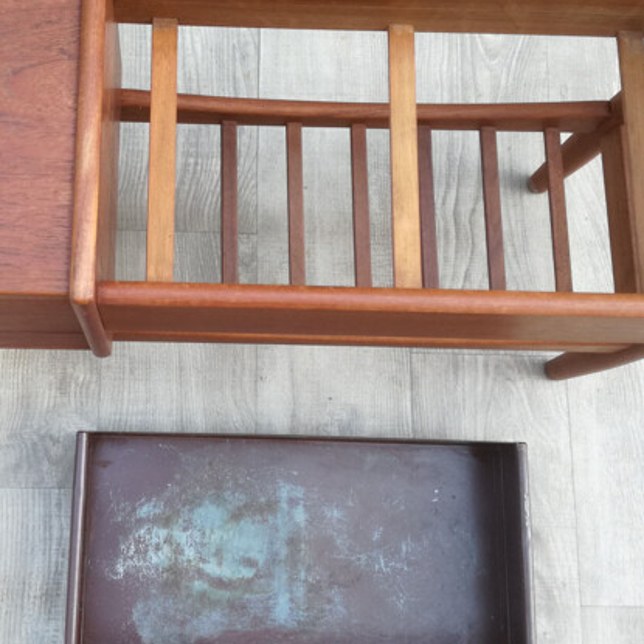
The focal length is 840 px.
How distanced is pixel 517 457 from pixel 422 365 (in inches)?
9.6

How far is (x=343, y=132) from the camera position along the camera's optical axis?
1516 mm

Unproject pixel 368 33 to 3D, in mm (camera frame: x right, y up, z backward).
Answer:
(86, 536, -1560)

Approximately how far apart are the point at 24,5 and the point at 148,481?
725 mm

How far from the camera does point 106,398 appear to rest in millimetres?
1368

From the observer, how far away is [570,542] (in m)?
1.47

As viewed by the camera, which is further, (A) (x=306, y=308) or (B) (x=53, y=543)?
(B) (x=53, y=543)

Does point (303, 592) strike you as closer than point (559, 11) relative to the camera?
No

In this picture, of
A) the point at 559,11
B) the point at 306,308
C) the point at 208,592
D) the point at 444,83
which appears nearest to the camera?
the point at 306,308

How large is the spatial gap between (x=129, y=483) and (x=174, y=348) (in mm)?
242

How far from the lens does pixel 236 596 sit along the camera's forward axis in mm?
1279

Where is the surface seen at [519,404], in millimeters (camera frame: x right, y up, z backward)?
(325, -136, -1485)

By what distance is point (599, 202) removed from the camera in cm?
155

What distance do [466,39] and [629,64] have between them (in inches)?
21.5

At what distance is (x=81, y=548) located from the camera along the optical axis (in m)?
1.20

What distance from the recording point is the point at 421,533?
52.4 inches

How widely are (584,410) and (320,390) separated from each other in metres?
0.45

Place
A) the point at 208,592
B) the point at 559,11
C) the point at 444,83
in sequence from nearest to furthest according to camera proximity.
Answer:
the point at 559,11, the point at 208,592, the point at 444,83

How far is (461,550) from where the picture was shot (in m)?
1.33

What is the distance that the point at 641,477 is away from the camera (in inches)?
59.1

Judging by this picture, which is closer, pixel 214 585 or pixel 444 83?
pixel 214 585

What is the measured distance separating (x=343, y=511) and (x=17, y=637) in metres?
0.54

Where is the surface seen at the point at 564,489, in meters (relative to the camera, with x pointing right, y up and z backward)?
(0.39, -0.27, -1.48)
